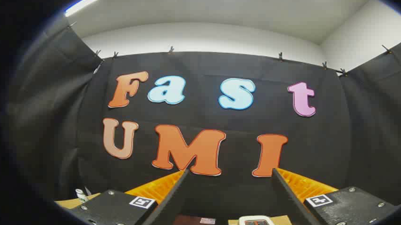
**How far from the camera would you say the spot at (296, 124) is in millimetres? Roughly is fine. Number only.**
705

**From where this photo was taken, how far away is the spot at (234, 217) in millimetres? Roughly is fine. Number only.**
597

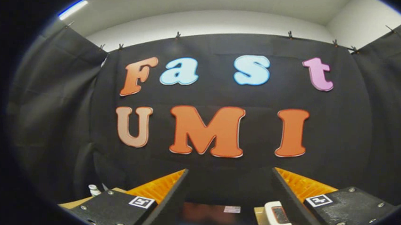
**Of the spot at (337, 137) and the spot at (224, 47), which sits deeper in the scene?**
spot at (224, 47)

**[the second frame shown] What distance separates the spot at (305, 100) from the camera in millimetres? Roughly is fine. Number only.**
643

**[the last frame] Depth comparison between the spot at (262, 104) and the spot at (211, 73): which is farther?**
spot at (211, 73)

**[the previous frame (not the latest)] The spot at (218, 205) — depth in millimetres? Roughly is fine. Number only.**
634

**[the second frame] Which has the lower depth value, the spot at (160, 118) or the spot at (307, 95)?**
spot at (307, 95)

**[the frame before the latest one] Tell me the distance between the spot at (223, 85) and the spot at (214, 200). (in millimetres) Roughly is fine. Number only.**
710

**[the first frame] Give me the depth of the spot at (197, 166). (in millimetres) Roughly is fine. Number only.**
717

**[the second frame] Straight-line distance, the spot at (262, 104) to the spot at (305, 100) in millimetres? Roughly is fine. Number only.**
232

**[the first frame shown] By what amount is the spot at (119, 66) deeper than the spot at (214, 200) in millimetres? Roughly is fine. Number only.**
403

